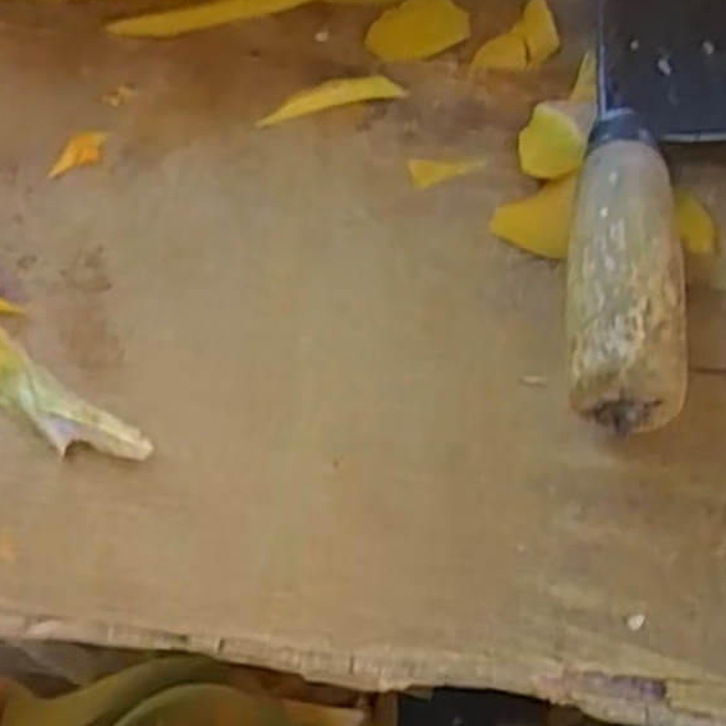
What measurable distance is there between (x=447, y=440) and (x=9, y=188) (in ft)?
0.516

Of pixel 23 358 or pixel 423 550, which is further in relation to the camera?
pixel 23 358

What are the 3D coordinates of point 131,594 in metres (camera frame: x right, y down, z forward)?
(-0.056, 0.057, 0.253)

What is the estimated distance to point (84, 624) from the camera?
0.254 meters

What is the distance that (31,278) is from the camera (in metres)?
0.301

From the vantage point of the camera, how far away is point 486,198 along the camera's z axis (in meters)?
0.301

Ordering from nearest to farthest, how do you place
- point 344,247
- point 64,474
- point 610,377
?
point 610,377
point 64,474
point 344,247

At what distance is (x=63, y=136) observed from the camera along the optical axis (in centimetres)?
32.3

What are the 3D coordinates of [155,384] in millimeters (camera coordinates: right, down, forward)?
(-56, 6, 282)

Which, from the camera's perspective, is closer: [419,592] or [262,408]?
[419,592]

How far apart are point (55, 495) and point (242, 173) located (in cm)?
11.2

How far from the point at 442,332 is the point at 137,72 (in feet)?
0.467

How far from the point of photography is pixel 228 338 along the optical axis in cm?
28.8

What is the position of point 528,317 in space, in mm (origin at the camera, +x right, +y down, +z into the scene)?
(46, -13, 280)

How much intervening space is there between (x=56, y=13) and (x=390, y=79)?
11.5 centimetres

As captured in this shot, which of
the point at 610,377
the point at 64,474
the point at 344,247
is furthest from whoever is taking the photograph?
the point at 344,247

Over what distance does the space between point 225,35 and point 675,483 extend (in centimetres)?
20.8

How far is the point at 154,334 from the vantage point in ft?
0.952

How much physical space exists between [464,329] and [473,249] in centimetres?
2.6

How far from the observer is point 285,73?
13.12 inches

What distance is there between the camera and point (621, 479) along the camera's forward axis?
255mm

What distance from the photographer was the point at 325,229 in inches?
11.87

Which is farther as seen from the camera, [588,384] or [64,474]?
[64,474]
